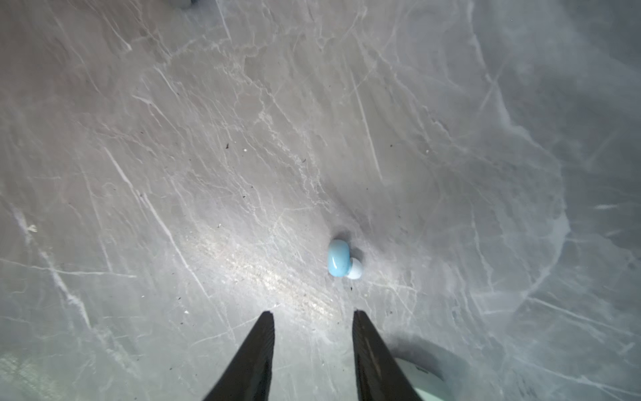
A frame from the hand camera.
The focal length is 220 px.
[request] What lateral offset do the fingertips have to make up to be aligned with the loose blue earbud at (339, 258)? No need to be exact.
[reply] right by 0.02 meters
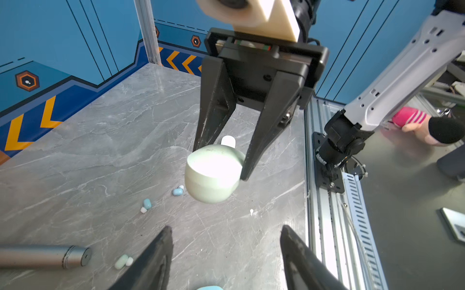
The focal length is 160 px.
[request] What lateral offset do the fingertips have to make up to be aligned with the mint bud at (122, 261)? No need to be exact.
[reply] left by 0.18 meters
